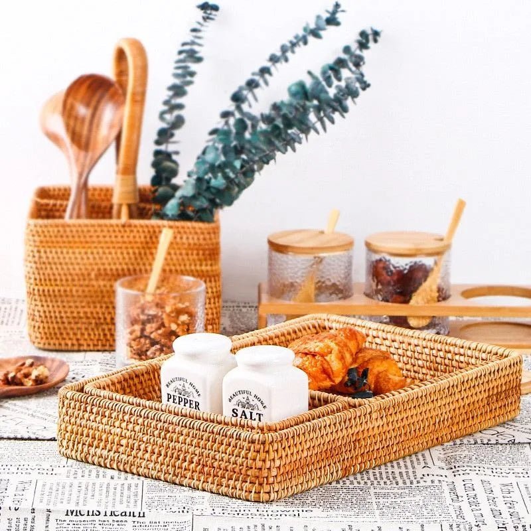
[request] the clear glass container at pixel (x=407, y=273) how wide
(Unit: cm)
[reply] Around 9.2 cm across.
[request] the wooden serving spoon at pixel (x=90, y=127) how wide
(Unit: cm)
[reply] Around 5.5 cm across.
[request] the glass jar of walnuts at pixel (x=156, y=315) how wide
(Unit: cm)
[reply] Around 8.1 cm across.
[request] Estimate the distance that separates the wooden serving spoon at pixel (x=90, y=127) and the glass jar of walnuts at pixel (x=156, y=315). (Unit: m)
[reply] Around 0.241 m.
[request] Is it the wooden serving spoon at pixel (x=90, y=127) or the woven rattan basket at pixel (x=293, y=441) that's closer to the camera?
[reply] The woven rattan basket is closest.
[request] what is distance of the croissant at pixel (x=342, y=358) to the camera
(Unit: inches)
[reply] Close to 53.0 in.
